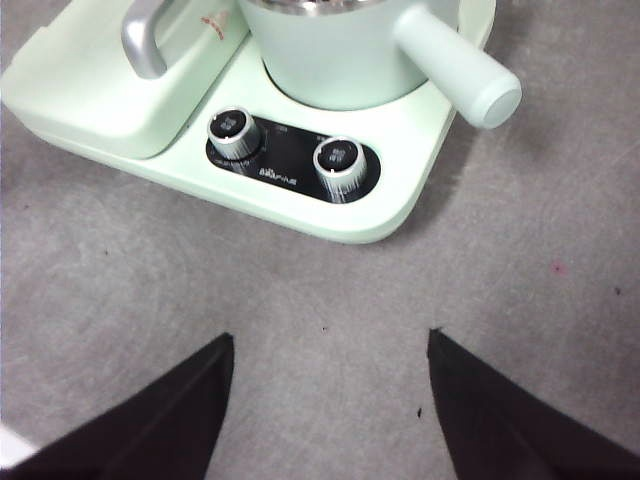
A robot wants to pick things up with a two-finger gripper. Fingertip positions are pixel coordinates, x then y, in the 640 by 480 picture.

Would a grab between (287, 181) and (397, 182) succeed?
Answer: Yes

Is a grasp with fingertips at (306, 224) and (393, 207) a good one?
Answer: No

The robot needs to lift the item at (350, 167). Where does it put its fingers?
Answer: [[302, 180], [381, 159]]

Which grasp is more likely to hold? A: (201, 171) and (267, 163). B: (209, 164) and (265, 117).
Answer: B

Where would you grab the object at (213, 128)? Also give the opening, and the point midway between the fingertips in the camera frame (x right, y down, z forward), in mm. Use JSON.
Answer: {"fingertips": [[231, 184], [236, 98]], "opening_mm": 79, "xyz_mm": [-68, -72, 328]}

